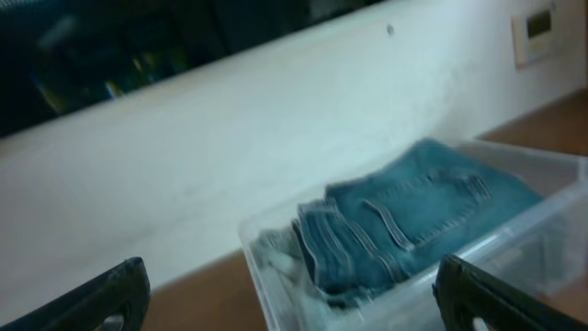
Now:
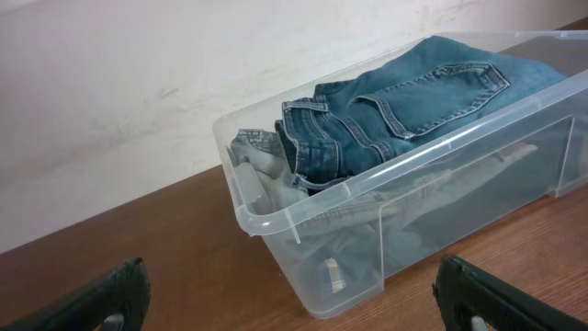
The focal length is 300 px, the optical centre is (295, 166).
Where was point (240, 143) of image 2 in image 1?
[262, 245]
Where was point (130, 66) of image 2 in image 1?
[163, 168]
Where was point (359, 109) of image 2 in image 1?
[365, 215]
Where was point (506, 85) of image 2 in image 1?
[487, 197]
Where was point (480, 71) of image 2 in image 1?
[466, 178]
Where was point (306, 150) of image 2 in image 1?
[323, 266]
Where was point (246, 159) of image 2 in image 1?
[269, 262]
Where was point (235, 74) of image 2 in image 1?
[253, 169]
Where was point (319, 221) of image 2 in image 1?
out of view
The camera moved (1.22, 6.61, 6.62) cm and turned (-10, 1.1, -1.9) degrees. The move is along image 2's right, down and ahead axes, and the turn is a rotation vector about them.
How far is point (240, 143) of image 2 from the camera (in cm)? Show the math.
In image 1: (262, 245)
Lens distortion: small
Corrected for the turn = (262, 245) rotated by (10, -1.1, 1.9) degrees = (256, 190)
Disparity in y = 190 − 143 = 47 px
Pixels from centre = 190 − 166 = 24 px
Depth = (focal length × move down − pixels from centre × move ahead) ÷ disparity = (300 × 6.61 − 24 × 6.62) ÷ 47 = (1983 − 158.88) ÷ 47 = 1824.12 ÷ 47 = 38.8 cm
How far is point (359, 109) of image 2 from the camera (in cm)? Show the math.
In image 1: (365, 215)
Lens distortion: small
Corrected for the turn = (365, 215) rotated by (10, -1.1, 1.9) degrees = (357, 164)
Disparity in y = 164 − 109 = 55 px
Pixels from centre = 164 − 166 = -2 px
Depth = (focal length × move down − pixels from centre × move ahead) ÷ disparity = (300 × 6.61 − (-2) × 6.62) ÷ 55 = (1983 − (-13.24)) ÷ 55 = 1996.24 ÷ 55 = 36.3 cm
